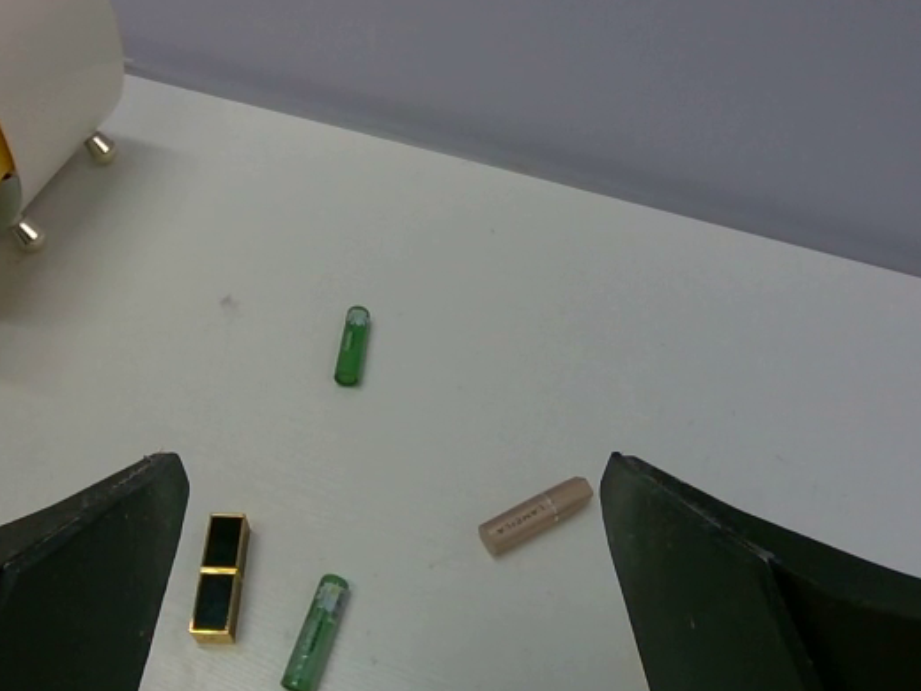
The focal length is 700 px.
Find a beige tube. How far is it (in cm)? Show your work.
Location: (535, 514)
Endpoints: (484, 544), (590, 485)
Span in the image = sqrt((590 - 484)^2 + (544 - 485)^2) = 121 px
Physical span ≈ 8.3 cm
Depth = focal length * physical span / span in the image = 700 * 8.3 / 121 = 48.0 cm
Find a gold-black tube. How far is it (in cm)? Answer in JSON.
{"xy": [222, 574], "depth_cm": 41.4}
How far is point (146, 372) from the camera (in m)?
0.526
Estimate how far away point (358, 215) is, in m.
0.637
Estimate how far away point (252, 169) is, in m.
0.672
